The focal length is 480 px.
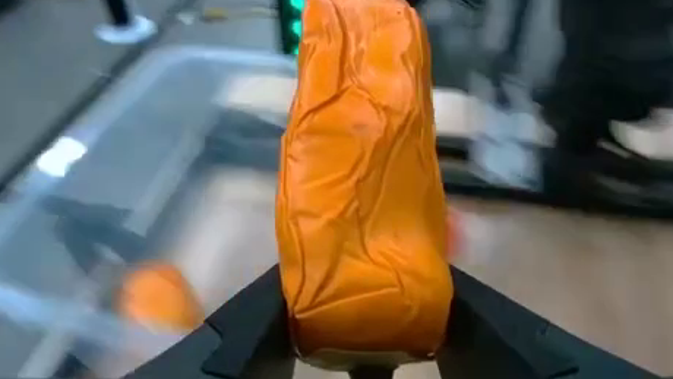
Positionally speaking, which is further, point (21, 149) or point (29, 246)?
point (21, 149)

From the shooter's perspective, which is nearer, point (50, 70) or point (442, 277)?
point (442, 277)

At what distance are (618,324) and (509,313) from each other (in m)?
0.360

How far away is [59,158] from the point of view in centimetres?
30.3

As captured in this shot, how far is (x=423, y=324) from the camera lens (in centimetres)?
8.1

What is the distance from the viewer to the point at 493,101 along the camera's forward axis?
0.546 metres

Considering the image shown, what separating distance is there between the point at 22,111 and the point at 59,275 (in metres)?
2.303

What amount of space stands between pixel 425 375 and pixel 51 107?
238.8 cm

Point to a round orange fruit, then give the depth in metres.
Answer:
(152,296), 0.327 metres

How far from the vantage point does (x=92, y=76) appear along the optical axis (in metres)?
2.383

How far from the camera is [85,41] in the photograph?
2.656 metres

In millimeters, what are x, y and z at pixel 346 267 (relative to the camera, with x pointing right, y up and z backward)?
(2, -14, -82)

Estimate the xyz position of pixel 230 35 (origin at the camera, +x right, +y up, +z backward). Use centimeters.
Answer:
(-59.0, 85.1, -263.9)

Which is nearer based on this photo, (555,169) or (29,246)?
(29,246)

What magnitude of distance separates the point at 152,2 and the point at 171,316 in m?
3.144

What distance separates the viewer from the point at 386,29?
10.5 cm

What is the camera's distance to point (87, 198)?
0.331 metres

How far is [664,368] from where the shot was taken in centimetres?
34.3
